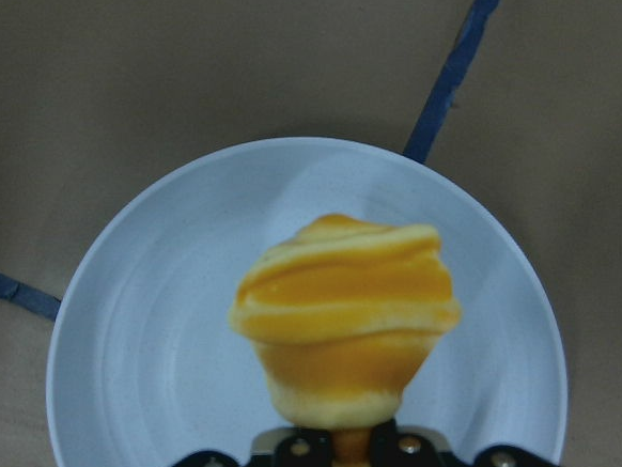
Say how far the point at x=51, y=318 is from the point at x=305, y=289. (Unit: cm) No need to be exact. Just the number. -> 15
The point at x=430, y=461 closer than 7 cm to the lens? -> No.
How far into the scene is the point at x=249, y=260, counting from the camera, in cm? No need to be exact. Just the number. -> 21
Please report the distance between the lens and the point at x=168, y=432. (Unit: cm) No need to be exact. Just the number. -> 22
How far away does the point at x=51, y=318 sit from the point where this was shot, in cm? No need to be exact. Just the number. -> 22
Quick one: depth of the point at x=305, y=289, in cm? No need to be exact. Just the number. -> 13
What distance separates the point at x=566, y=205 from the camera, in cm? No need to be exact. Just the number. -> 21
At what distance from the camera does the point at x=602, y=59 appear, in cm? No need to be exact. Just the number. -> 21
